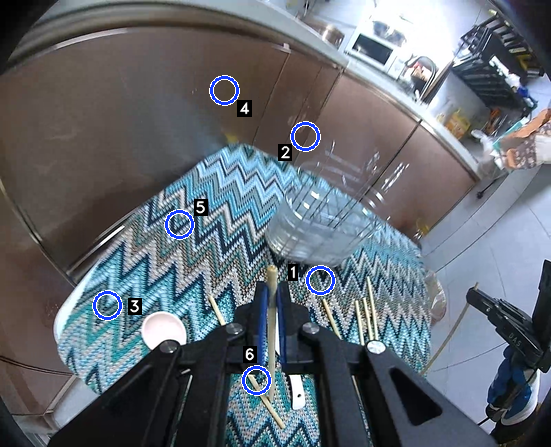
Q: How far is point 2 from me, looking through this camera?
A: 103.6 cm
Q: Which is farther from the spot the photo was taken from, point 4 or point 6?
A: point 4
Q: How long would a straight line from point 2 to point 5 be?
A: 94.6 cm
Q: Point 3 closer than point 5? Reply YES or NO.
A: YES
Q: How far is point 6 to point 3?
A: 19.7 cm
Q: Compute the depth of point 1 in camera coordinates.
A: 32.4 cm
